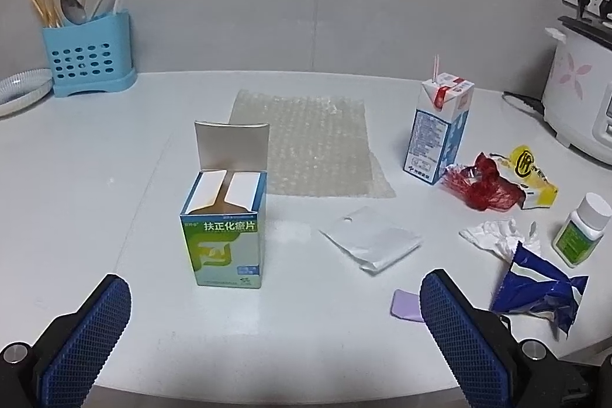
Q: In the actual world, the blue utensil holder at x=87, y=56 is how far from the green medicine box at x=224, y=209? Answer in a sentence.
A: Between the blue utensil holder at x=87, y=56 and the green medicine box at x=224, y=209, the distance is 46.9 centimetres.
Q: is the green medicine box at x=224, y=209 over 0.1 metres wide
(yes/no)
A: no
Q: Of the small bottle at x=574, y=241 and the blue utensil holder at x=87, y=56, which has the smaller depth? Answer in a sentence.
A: When the small bottle at x=574, y=241 and the blue utensil holder at x=87, y=56 are compared by distance to the camera, the closer is the small bottle.
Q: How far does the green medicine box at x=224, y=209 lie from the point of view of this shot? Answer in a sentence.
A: Along the camera's viewing axis, the green medicine box at x=224, y=209 is 21.9 centimetres out.
